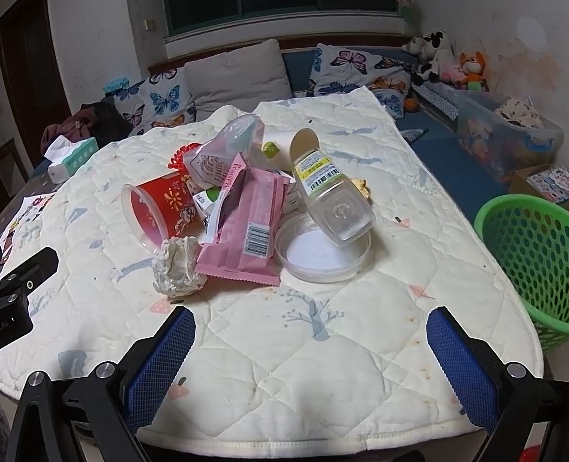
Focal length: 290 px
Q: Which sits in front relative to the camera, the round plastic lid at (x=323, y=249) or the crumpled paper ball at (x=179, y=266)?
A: Of the round plastic lid at (x=323, y=249) and the crumpled paper ball at (x=179, y=266), the shallower in depth is the crumpled paper ball.
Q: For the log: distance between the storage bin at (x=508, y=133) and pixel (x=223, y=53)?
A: In the real scene, the storage bin at (x=508, y=133) and pixel (x=223, y=53) are separated by 60.8 inches, point to point.
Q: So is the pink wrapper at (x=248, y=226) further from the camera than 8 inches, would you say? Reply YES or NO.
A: YES.
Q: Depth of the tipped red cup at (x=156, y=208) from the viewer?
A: From the lens, the tipped red cup at (x=156, y=208) is about 11.0 inches away.
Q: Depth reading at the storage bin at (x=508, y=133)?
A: Seen from the camera, the storage bin at (x=508, y=133) lies at a depth of 27.7 inches.
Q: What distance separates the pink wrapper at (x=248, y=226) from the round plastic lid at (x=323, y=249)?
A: Taking depth into account, the pink wrapper at (x=248, y=226) and the round plastic lid at (x=323, y=249) are 3.2 inches apart.
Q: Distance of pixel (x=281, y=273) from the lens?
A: Pixel (x=281, y=273) sits 10.9 inches from the camera.
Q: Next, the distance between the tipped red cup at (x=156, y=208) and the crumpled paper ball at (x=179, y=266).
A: Measured in 3D, the distance from the tipped red cup at (x=156, y=208) to the crumpled paper ball at (x=179, y=266) is 3.1 inches.
